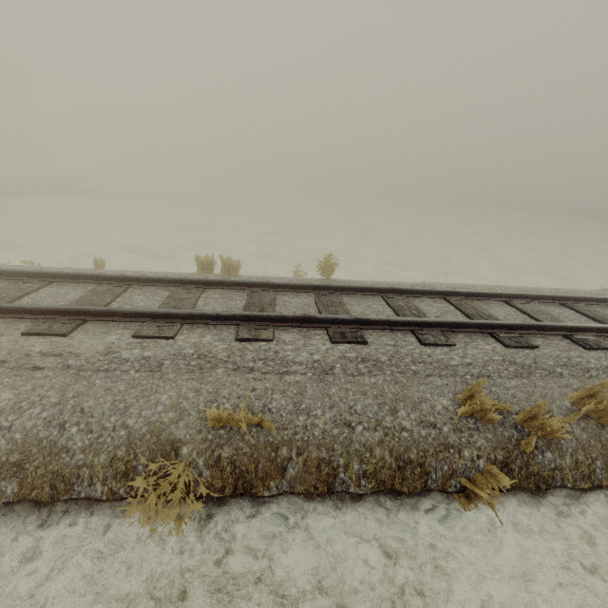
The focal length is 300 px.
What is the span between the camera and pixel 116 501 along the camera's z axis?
2928 millimetres

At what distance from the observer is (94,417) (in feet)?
10.6

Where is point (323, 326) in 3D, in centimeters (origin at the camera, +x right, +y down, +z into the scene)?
(31, 36, 488)

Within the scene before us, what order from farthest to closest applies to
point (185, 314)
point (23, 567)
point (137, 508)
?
point (185, 314) → point (23, 567) → point (137, 508)

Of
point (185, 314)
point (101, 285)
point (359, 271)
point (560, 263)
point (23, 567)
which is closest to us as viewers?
point (23, 567)

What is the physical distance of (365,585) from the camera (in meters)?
2.90

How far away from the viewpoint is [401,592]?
2.89 metres

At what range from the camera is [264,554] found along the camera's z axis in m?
2.97

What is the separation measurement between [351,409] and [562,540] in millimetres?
2667

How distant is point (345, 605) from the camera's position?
9.12 feet

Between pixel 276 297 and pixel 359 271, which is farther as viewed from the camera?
pixel 359 271

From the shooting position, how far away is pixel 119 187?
35.0 m

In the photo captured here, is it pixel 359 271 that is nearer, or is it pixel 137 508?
pixel 137 508

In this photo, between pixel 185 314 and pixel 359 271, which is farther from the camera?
pixel 359 271

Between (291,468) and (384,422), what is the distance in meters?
1.15

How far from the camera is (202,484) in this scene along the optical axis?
283 cm

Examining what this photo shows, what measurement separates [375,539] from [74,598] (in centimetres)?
279

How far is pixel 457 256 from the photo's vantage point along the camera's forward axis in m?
17.1

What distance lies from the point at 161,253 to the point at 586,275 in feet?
66.7
